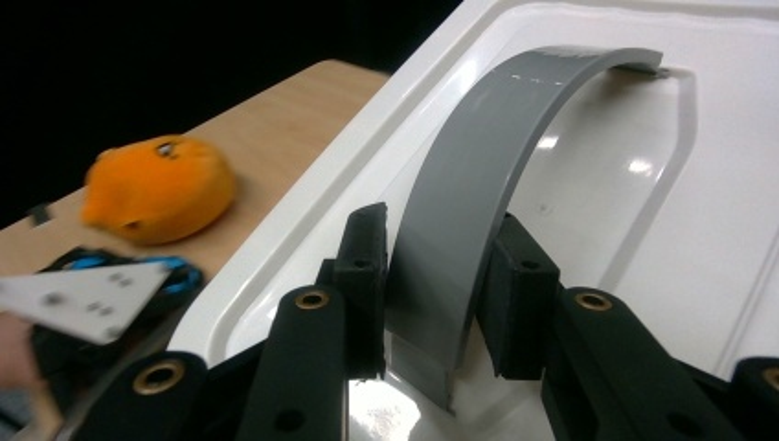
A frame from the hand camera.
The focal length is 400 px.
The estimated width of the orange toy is 10 cm.
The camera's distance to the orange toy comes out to 39 cm.
